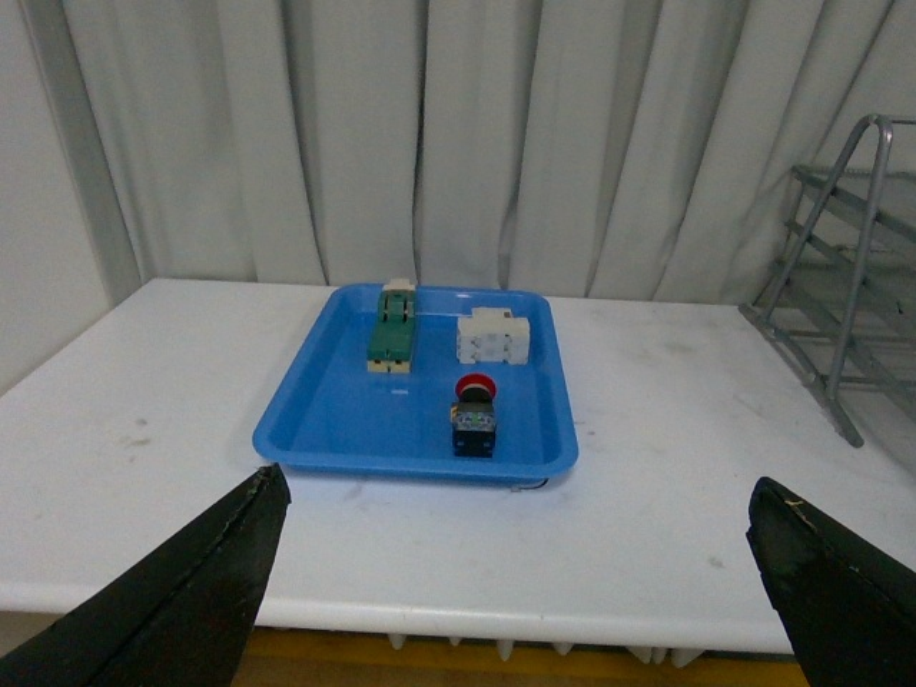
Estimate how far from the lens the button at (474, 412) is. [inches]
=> 19.1 inches
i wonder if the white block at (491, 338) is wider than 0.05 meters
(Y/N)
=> Y
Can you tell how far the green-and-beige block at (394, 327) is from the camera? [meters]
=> 0.609 meters
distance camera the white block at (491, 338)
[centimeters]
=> 59.5 centimeters
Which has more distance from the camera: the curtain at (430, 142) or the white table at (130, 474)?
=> the curtain
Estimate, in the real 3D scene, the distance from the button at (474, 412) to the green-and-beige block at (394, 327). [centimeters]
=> 16.7 centimeters
